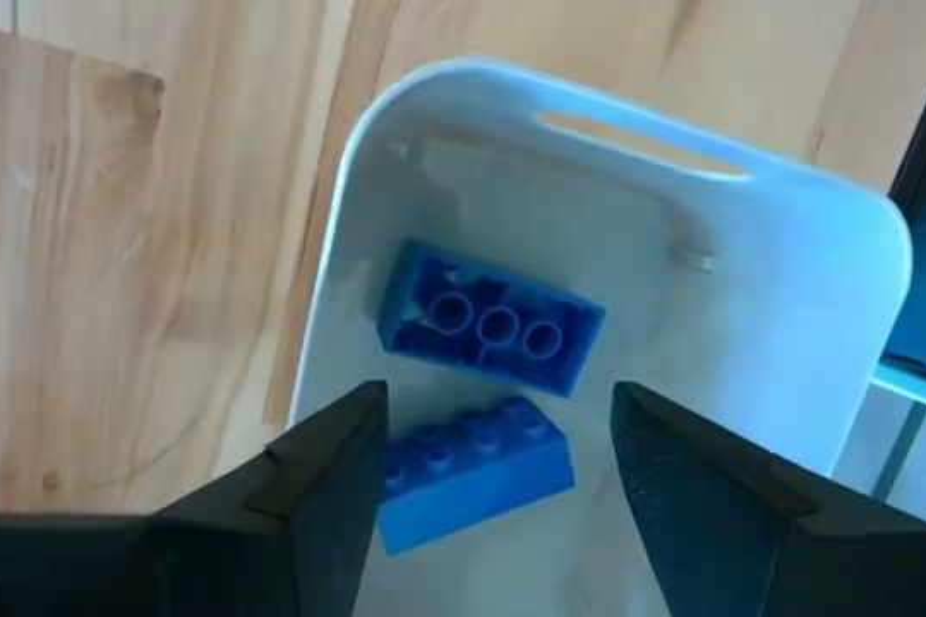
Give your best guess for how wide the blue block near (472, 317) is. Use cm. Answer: 3.2
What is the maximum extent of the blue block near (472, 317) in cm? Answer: 6.8
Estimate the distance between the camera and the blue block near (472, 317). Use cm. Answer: 16.7
